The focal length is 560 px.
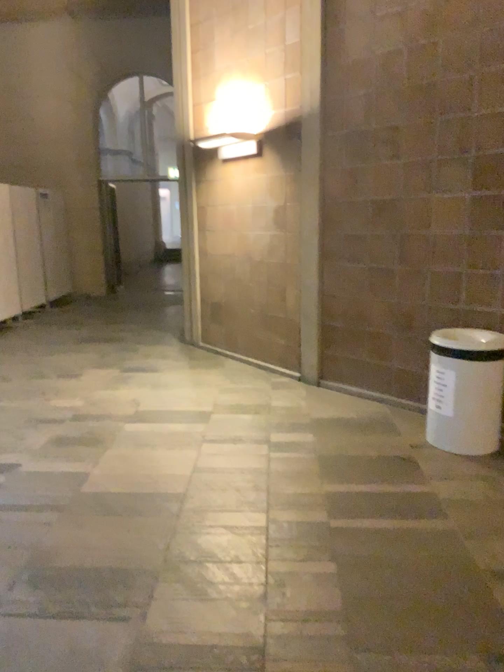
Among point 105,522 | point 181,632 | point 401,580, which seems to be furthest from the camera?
point 105,522

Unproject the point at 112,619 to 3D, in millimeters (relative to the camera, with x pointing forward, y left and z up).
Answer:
(2098, 515, -1085)

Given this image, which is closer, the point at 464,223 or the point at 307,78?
the point at 464,223

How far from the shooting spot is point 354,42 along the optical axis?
13.6 ft

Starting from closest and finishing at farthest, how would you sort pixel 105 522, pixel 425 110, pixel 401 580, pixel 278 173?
1. pixel 401 580
2. pixel 105 522
3. pixel 425 110
4. pixel 278 173

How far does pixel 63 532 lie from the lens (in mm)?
2684

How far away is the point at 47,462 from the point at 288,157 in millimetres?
3094

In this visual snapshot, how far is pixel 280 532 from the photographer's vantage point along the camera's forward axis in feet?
8.74

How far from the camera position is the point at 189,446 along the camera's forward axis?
3656mm

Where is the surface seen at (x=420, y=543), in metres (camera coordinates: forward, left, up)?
(2.57, -0.77, -0.98)

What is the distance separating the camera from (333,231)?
14.9ft

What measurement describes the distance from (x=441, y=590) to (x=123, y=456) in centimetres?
202

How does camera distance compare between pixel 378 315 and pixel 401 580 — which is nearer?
pixel 401 580

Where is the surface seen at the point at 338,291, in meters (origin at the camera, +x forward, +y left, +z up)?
(4.61, -0.72, 0.30)

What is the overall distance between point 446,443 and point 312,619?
180cm

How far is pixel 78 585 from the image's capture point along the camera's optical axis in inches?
90.1

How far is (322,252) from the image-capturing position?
4.65 meters

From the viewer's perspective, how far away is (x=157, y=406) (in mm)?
4383

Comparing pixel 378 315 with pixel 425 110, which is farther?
pixel 378 315

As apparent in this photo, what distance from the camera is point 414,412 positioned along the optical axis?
4.23 meters

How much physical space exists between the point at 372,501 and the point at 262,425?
47.5 inches

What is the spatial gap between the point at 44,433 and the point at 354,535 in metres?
2.31

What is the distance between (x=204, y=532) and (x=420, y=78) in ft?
10.6
